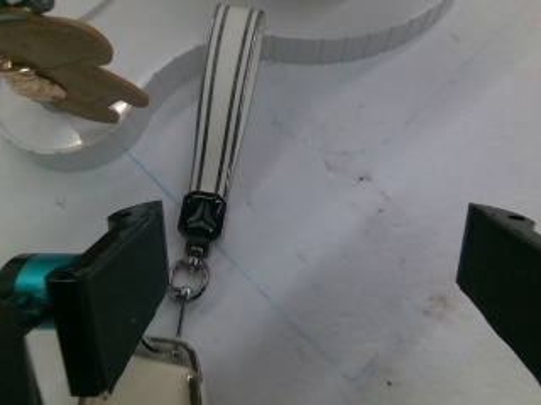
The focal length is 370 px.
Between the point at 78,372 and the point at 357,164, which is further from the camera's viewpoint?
the point at 357,164

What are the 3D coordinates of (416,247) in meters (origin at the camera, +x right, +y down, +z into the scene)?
(0.056, 0.017, 0.140)

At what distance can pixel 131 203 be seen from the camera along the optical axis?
14.6 centimetres

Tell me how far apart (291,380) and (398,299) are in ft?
0.16

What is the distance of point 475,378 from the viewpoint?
0.13m

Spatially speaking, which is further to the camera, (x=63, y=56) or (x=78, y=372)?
(x=63, y=56)

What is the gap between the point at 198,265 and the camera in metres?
0.14

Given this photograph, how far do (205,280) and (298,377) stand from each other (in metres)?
0.05

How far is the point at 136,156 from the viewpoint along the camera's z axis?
0.498 ft

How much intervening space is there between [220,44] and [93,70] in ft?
0.15

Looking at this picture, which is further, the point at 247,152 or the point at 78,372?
the point at 247,152

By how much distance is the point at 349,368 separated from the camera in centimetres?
12.9

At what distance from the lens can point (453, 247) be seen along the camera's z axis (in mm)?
140

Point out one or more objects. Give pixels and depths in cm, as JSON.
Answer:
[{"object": "striped strap", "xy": [225, 102], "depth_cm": 13.2}]

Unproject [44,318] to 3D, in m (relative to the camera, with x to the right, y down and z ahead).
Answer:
(-0.043, 0.022, 0.070)

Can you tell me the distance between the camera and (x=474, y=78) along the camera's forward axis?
161 mm

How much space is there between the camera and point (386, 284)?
13.7cm

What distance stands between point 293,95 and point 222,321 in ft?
0.32
